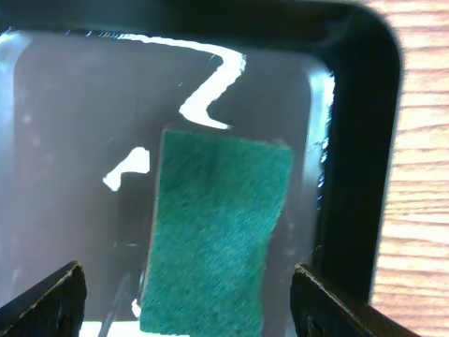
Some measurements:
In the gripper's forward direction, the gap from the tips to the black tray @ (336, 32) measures 6.5 cm.
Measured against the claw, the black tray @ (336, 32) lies right.
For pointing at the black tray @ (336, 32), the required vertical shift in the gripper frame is up.
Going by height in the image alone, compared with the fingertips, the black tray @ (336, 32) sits higher.
